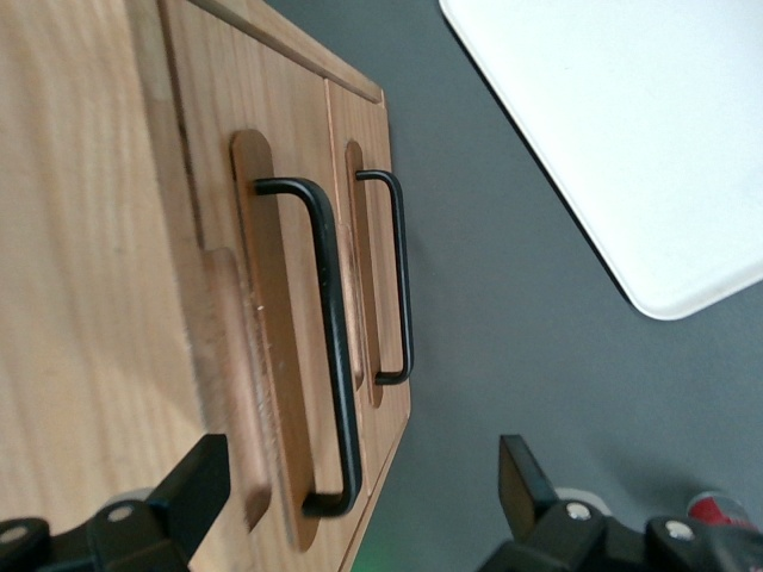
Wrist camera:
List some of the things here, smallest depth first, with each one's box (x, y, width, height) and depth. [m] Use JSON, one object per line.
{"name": "wooden cabinet", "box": [0, 0, 410, 572], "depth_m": 0.150}
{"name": "white tray", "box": [440, 0, 323, 319], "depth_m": 0.396}
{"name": "red can", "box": [688, 491, 69, 39], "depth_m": 0.454}

